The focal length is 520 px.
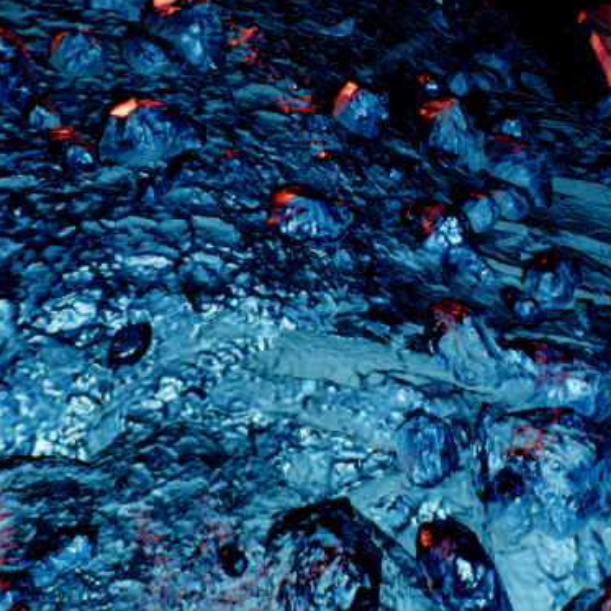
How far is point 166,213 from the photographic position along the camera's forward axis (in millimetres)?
1530

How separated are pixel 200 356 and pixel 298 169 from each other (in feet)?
2.37

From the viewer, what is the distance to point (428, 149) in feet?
6.82

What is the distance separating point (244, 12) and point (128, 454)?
1731 millimetres

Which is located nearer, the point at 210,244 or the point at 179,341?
the point at 179,341

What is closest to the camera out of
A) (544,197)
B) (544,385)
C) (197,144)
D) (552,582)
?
(552,582)

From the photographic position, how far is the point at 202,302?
1.44 meters

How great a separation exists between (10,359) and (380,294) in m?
0.94

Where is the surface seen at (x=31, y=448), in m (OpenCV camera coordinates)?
(-0.55, 0.28, 1.25)

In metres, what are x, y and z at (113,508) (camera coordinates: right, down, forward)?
(-0.37, 0.39, 1.21)

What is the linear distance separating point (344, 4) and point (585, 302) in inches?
70.1

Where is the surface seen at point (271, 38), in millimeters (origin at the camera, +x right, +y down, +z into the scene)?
(-142, -1085, 2034)

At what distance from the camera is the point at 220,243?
153 cm

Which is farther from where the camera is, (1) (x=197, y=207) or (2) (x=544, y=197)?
(2) (x=544, y=197)

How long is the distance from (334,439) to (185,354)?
1.41 ft

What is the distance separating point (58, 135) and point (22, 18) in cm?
59

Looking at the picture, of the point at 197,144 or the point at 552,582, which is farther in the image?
the point at 197,144

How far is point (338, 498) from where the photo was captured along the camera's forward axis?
52.1 inches

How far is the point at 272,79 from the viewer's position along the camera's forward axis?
195 centimetres

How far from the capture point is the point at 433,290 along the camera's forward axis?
1695 millimetres

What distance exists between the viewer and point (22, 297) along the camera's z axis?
1328 mm

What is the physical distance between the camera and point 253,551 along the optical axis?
123 cm

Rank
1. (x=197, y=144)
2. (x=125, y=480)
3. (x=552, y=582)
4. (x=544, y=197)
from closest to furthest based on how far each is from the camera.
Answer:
1. (x=125, y=480)
2. (x=552, y=582)
3. (x=197, y=144)
4. (x=544, y=197)
